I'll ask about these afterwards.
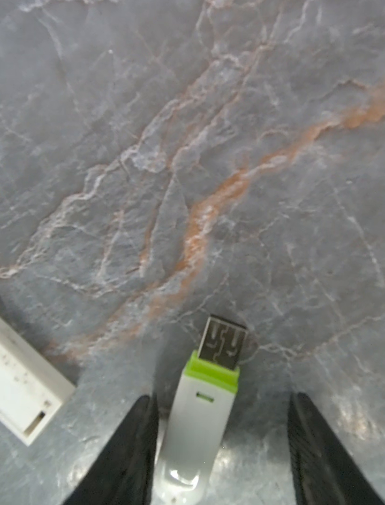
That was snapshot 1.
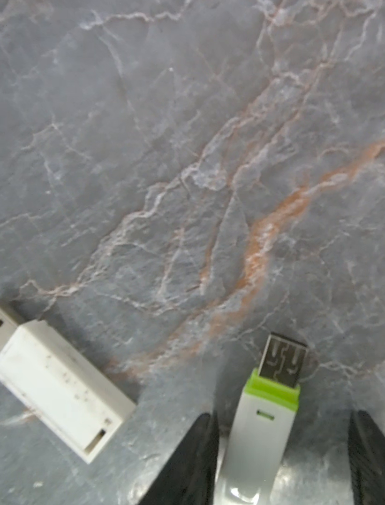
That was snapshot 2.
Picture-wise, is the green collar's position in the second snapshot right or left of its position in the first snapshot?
Right
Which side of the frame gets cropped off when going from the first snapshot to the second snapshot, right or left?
Right
